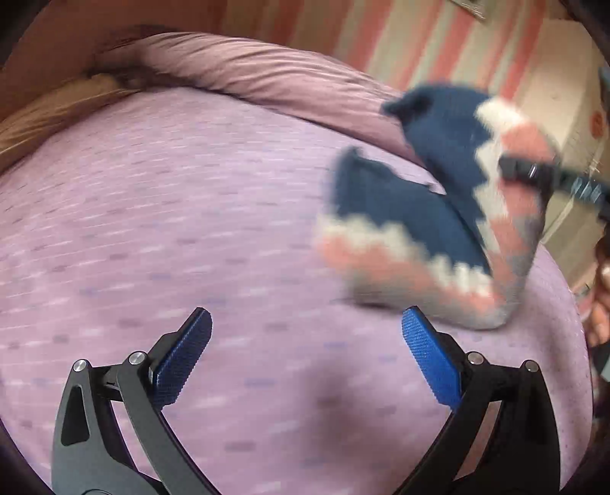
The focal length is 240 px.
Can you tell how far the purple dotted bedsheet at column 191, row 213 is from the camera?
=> 24.1 centimeters
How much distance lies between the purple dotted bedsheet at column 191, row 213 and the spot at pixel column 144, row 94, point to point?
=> 60.8 centimeters
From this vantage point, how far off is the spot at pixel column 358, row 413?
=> 14.6 centimeters
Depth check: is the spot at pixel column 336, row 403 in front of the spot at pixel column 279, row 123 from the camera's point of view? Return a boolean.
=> True
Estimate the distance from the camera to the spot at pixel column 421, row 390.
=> 17.0 centimeters
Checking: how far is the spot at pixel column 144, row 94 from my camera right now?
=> 48.3 centimeters
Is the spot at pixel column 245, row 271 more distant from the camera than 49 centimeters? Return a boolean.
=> False
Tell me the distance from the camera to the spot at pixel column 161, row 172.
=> 27.7 centimeters
